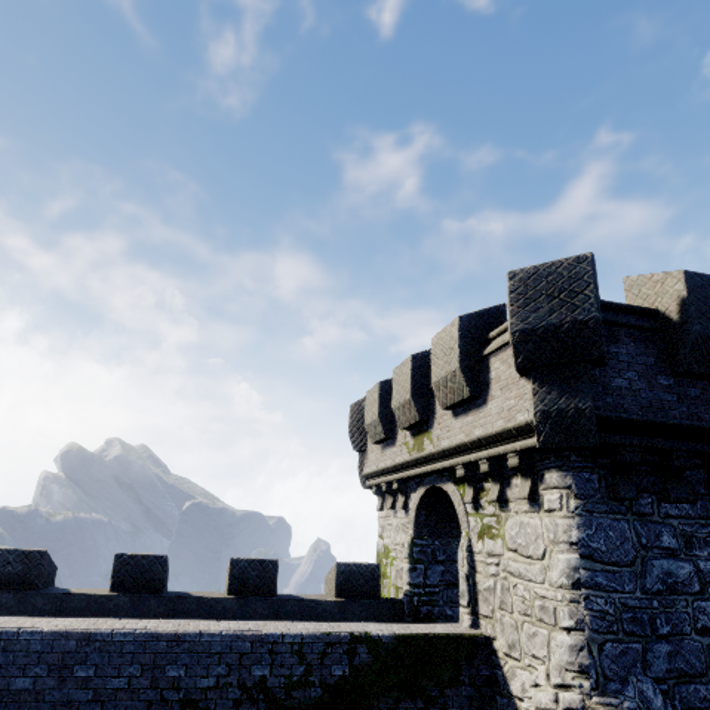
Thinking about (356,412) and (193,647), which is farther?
(356,412)

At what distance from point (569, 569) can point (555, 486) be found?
136 centimetres

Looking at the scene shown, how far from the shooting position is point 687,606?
7.91 metres

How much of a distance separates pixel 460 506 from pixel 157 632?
7.02 meters

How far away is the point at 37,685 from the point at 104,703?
113cm

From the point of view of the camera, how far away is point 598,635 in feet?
24.1

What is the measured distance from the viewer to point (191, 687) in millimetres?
7512

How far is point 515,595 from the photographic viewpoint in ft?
29.2

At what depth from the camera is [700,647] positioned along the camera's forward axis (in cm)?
774

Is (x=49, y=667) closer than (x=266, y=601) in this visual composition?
Yes

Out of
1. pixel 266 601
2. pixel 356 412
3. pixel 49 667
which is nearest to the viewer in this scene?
pixel 49 667

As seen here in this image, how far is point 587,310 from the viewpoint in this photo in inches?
321

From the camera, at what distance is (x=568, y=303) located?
8.35 meters

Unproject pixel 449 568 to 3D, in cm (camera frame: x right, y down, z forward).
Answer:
(270, 623, 1340)

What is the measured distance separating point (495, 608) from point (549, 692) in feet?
6.41

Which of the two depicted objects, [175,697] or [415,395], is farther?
[415,395]

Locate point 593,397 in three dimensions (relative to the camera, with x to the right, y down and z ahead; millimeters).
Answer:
(3877, 779, 8172)

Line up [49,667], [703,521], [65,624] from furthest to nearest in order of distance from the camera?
[703,521]
[65,624]
[49,667]

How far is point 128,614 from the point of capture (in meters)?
10.8

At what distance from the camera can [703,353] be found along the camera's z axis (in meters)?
8.63

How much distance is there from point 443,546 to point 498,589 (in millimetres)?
4279

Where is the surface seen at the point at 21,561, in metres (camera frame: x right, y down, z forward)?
(-8.41, 5.22, 10.73)

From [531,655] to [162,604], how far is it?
8.60 meters
